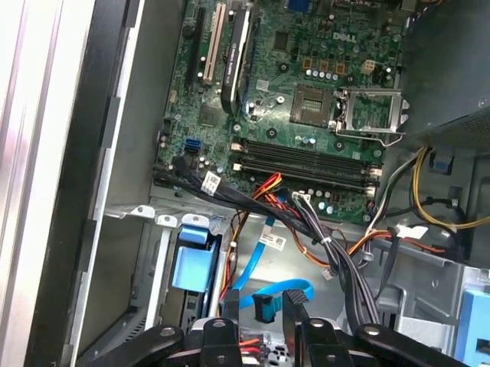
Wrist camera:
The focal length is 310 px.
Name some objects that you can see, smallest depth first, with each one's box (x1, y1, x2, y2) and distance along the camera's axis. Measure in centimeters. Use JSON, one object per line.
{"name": "blue plastic latch", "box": [455, 290, 490, 367], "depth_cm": 17.6}
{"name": "blue plastic latch", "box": [179, 226, 208, 245], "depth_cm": 18.9}
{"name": "blue plastic latch", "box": [172, 241, 217, 293], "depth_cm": 19.3}
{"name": "black cable bundle", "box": [292, 197, 380, 330], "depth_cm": 23.5}
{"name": "black cable bundle", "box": [154, 157, 311, 236], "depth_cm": 26.4}
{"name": "yellow cable", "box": [413, 147, 490, 229], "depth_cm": 31.6}
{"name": "black RAM slot", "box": [240, 159, 372, 192], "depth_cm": 32.5}
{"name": "black RAM slot", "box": [244, 141, 368, 174], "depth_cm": 32.7}
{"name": "metal CPU socket bracket", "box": [329, 88, 410, 148], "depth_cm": 33.3}
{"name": "black RAM slot", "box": [185, 7, 206, 91], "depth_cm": 33.4}
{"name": "green motherboard", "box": [157, 0, 403, 224], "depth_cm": 33.8}
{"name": "black cable bundle", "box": [385, 196, 467, 222], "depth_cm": 33.9}

